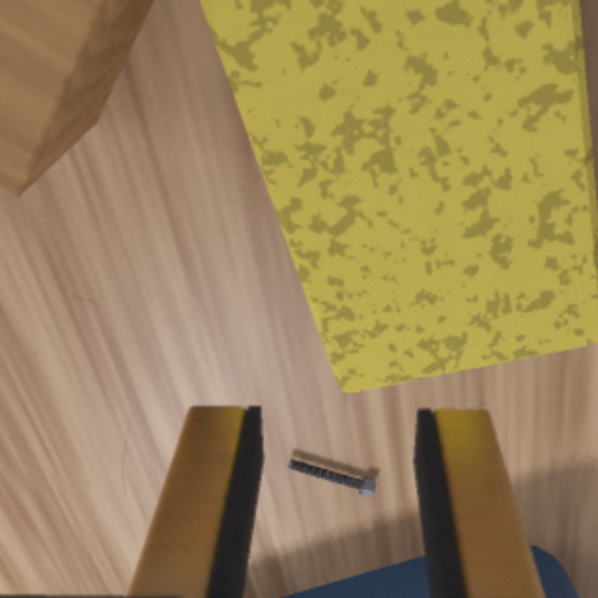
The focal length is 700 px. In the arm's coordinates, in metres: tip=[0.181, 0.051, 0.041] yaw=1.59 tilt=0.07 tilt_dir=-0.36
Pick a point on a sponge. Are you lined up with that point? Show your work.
Sponge: at (425, 174)
Going straight down, the gripper lands at: (350, 224)
Error right in the image ≈ 0.015 m
Error up in the image ≈ 0.012 m
Image right, in the arm's axes = (cos(yaw), sin(yaw)) = (cos(1.59), sin(1.59)) = (-0.019, 1.000)
Image up, in the arm's axes = (-sin(yaw), cos(yaw)) = (-1.000, -0.019)
Move = error right · image right + error up · image up = 0.015 · (-0.019, 1.000) + 0.012 · (-1.000, -0.019) = (-0.012, 0.015) m
New position = tip + move = (0.181, 0.051) + (-0.012, 0.015) = (0.169, 0.066) m
Length of the move = √((-0.012)² + 0.015²) = 0.019 m
Lined up (within 0.02 m)? 0.019 < 0.02, so yes
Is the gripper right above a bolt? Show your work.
Bolt: at (335, 477)
Going straight down, the gripper lands at: (350, 224)
Error right in the image ≈ -0.004 m
Error up in the image ≈ -0.110 m
Image right, in the arm's axes = (cos(yaw), sin(yaw)) = (cos(1.59), sin(1.59)) = (-0.019, 1.000)
Image up, in the arm's axes = (-sin(yaw), cos(yaw)) = (-1.000, -0.019)
Move = error right · image right + error up · image up = -0.004 · (-0.019, 1.000) + (-0.110) · (-1.000, -0.019) = (0.110, -0.002) m
New position = tip + move = (0.181, 0.051) + (0.110, -0.002) = (0.291, 0.049) m
Length of the move = √(0.110² + (-0.002)²) = 0.110 m
Lined up (within 0.02 m)? 0.110 ≥ 0.02, so no
